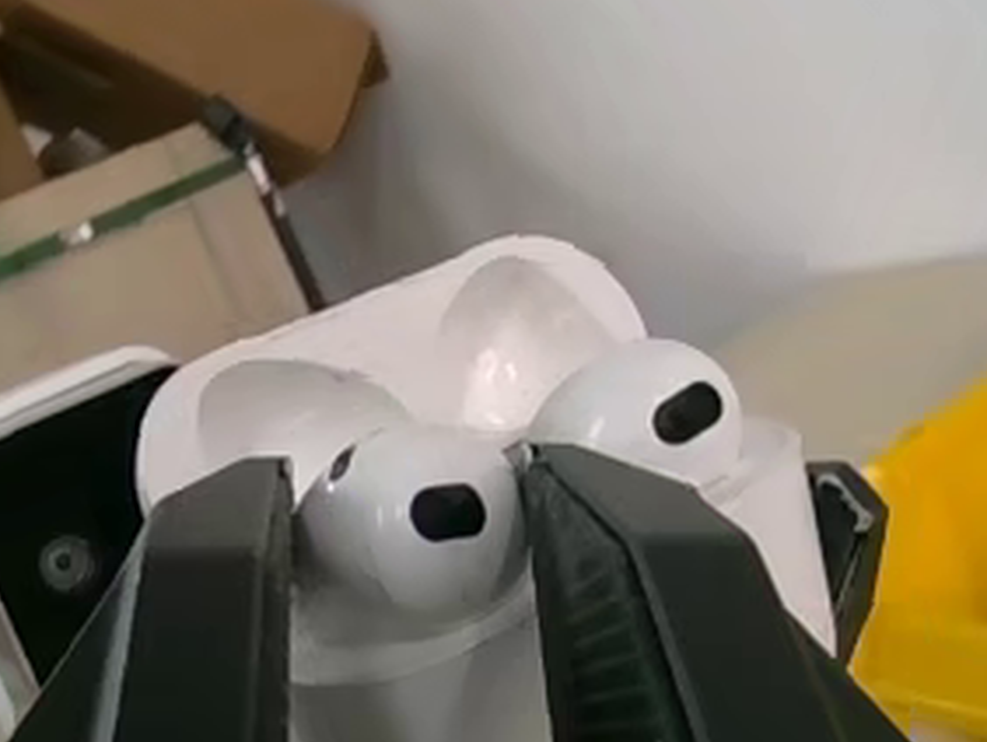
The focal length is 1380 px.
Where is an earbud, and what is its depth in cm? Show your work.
Location: (407, 519)
Edge pixels: (411, 425), (411, 614)
Apparent size = 614 - 425 = 189 px
Real size ≈ 1.4 cm
Distance = focal length · real size / apparent size = 1380 · 1.4 / 189 = 10.2 cm
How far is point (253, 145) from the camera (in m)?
1.13
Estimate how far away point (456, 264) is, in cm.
13.4
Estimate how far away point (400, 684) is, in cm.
10.2
